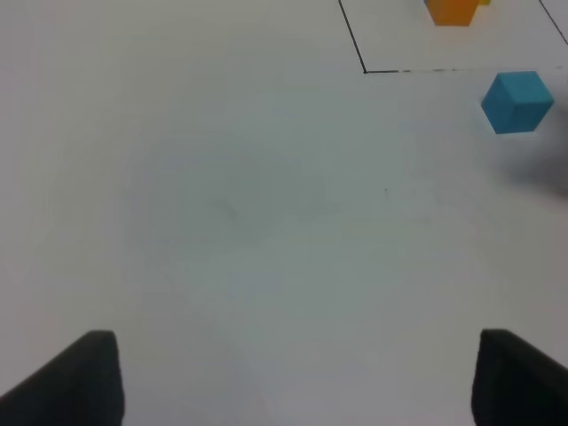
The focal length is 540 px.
Input: Where does the blue block at x=518, y=103 sit laterally compared with the fingertips? (in cm)
Output: right: 19.5 cm
Input: How far in the gripper's pointing direction does the blue block at x=518, y=103 lie beyond the fingertips? (in cm)
Output: 36.1 cm
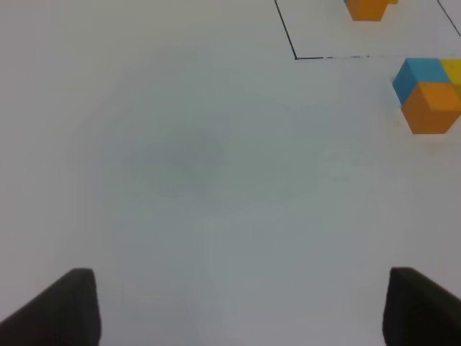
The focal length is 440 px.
Input: Where does the orange block at x=432, y=107 sit laterally compared with the fingertips? (in cm)
Output: right: 19.9 cm
Input: How far in the gripper's pointing direction does the orange block at x=432, y=107 lie beyond the fingertips? (in cm)
Output: 33.4 cm
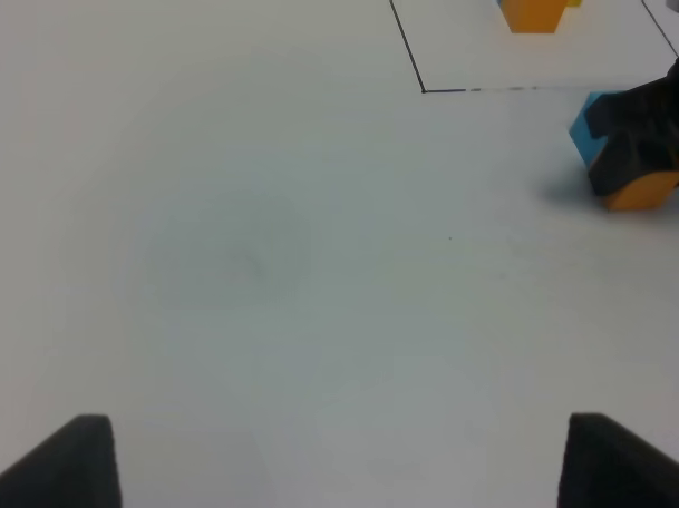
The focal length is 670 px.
Input: Where does the orange block at x=644, y=195 sit laterally compared with the fingertips? (in cm)
Output: right: 21.5 cm
Input: How far in the gripper's pointing direction does the blue block at x=583, y=133 lie beyond the fingertips? (in cm)
Output: 39.4 cm
